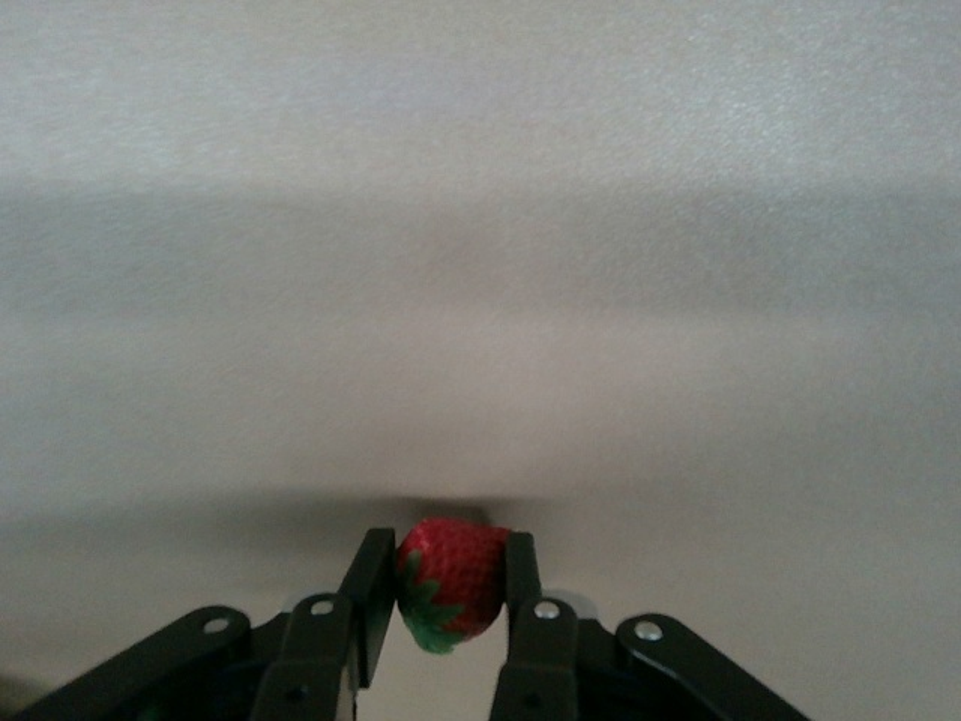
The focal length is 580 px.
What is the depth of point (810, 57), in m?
0.135
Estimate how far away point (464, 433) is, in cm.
16.2
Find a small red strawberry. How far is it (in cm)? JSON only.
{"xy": [449, 585], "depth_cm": 13.9}
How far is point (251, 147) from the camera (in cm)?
13.9
